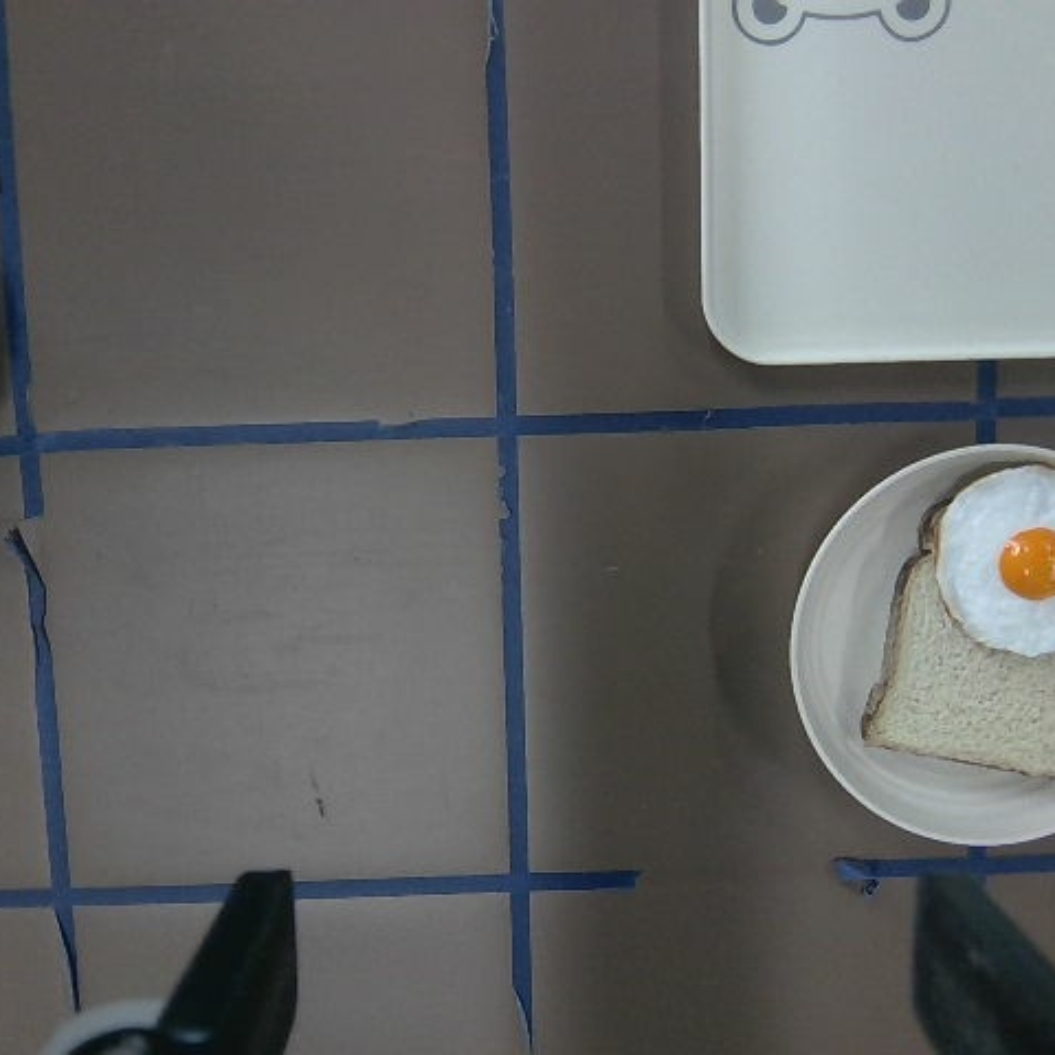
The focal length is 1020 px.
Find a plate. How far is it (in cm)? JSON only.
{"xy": [930, 796], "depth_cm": 52.3}
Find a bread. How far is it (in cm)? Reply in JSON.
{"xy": [963, 702], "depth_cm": 51.0}
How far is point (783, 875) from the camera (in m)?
0.539
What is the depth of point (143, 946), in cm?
54.4
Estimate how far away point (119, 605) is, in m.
0.526
